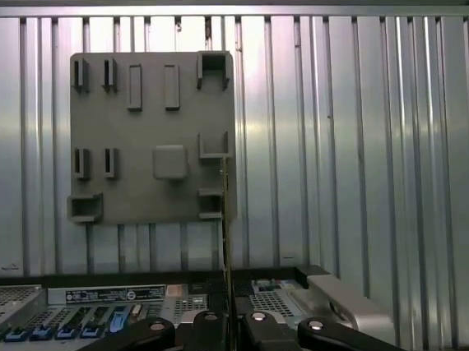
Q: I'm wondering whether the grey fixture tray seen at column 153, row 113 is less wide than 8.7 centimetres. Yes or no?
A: no
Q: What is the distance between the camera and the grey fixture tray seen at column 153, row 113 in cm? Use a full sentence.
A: The camera sees the grey fixture tray seen at column 153, row 113 at a depth of 41.1 centimetres.
